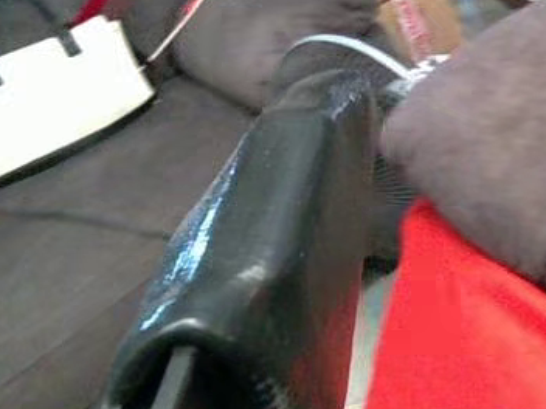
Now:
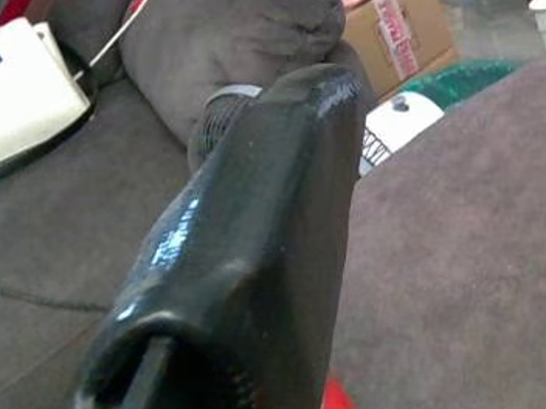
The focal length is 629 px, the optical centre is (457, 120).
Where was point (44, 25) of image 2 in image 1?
[116, 23]
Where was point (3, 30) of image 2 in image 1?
[83, 27]
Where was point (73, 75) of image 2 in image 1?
[139, 66]
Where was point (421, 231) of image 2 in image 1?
[483, 84]
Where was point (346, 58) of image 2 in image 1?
[379, 36]
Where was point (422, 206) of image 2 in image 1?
[481, 71]
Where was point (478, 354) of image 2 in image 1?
[532, 147]
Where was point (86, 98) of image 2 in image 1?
[151, 85]
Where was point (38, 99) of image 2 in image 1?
[111, 85]
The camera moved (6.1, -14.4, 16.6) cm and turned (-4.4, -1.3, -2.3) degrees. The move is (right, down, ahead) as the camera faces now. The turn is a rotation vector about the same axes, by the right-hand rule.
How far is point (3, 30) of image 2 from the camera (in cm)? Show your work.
Same point in image 1: (83, 27)
Lens distortion: small
Without the rotation = (83, 27) rotated by (4.4, 1.3, 2.3) degrees = (102, -36)
Disparity in x = 102 - 3 = 99 px
Pixels from centre = 102 - 457 = -355 px
Depth = (focal length * move right - pixels from centre * move ahead) / disparity = (629 * 6.1 - (-355) * 16.6) / 99 = (3836.9 - (-5893)) / 99 = 9729.9 / 99 = 98.3 cm
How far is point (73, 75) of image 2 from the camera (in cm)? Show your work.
Same point in image 1: (139, 66)
Lens distortion: small
Without the rotation = (139, 66) rotated by (4.4, 1.3, 2.3) degrees = (157, 5)
Disparity in x = 157 - 73 = 84 px
Pixels from centre = 157 - 457 = -300 px
Depth = (focal length * move right - pixels from centre * move ahead) / disparity = (629 * 6.1 - (-300) * 16.6) / 84 = (3836.9 - (-4980)) / 84 = 8816.9 / 84 = 105.0 cm
